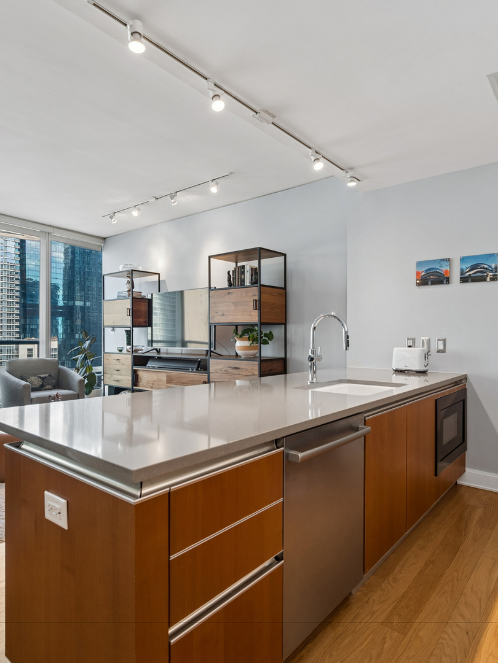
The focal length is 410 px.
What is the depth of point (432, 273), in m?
3.347
